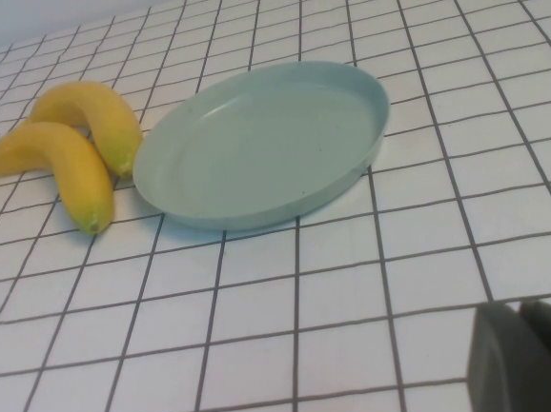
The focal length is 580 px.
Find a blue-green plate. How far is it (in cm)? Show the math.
Position in the image: (276, 139)
Edge pixels: (137, 189), (388, 105)
Size in pixels = √((388 - 137)² + (189 - 105)²) = 265 px
Actual size ≈ 18.9 cm
Depth = focal length × actual size / size in pixels = 580 × 18.9 / 265 = 41.4 cm
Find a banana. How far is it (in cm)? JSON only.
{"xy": [39, 146], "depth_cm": 44.2}
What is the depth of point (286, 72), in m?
0.498
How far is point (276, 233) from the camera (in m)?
0.368
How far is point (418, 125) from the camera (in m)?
0.426
